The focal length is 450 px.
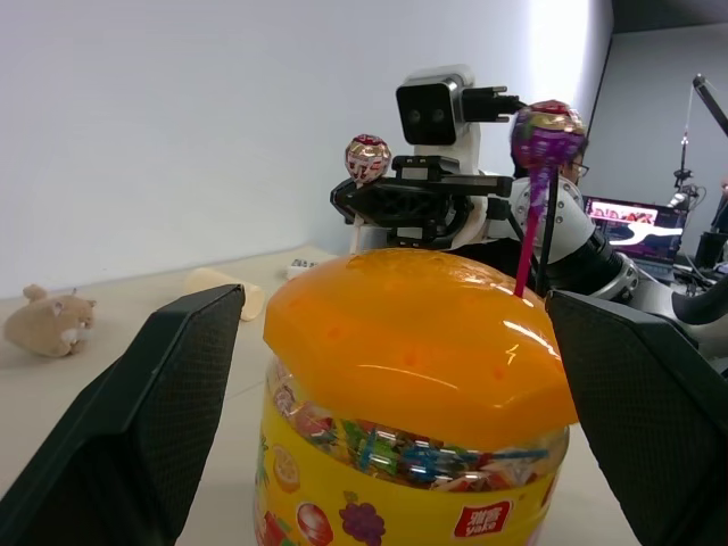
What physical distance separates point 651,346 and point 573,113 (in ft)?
0.331

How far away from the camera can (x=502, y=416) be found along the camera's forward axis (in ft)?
0.440

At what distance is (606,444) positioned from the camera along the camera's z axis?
0.257 ft

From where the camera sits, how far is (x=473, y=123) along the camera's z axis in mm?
276

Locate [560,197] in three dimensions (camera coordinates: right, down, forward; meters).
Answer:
(0.145, -0.057, 0.329)

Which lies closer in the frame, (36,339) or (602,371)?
(602,371)

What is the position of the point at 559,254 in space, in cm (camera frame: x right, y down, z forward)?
(14.7, -1.6, 33.6)

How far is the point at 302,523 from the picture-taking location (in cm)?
15.6

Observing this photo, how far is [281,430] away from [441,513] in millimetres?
61

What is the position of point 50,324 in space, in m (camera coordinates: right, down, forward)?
(-0.294, 0.047, 0.418)

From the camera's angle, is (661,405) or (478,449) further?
(478,449)

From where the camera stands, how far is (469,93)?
263 millimetres

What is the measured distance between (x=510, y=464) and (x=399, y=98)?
21.6 cm

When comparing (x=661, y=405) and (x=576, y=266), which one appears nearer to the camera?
(x=661, y=405)

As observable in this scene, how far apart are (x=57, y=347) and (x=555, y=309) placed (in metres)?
0.465

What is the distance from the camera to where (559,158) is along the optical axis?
0.144 metres

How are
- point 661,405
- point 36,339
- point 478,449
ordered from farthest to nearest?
point 36,339 → point 478,449 → point 661,405

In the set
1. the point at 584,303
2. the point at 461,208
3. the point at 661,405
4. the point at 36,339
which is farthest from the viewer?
the point at 36,339

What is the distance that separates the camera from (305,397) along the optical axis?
5.97 inches

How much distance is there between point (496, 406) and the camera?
133 mm

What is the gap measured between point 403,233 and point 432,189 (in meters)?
0.035

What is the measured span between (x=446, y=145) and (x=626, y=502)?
235 mm

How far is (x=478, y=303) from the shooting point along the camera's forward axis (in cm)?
16.1
